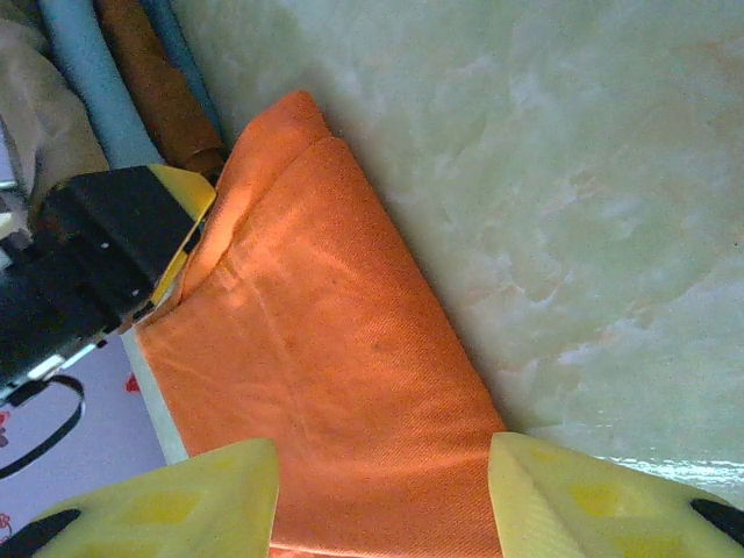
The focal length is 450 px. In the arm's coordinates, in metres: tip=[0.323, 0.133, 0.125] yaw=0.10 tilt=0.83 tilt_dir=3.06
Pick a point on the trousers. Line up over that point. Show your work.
Trousers: pixel (337, 373)
Spot straight below the gripper: (602, 313)
Offset right in the image ≈ -0.120 m
Offset up in the image ≈ -0.057 m
Image right, in the arm's axes = (cos(yaw), sin(yaw)) = (cos(0.10), sin(0.10)) = (0.995, 0.100)
Image up, in the arm's axes = (-sin(yaw), cos(yaw)) = (-0.100, 0.995)
Move = offset right × image right + offset up × image up = -0.120 × (0.995, 0.100) + (-0.057) × (-0.100, 0.995) = (-0.114, -0.069) m
Goal = tip + move = (0.323, 0.133) + (-0.114, -0.069) = (0.209, 0.064) m
Length of the move = √((-0.114)² + (-0.069)²) = 0.133 m
Lined up to begin with (within 0.02 m)? 0.133 ≥ 0.02, so no
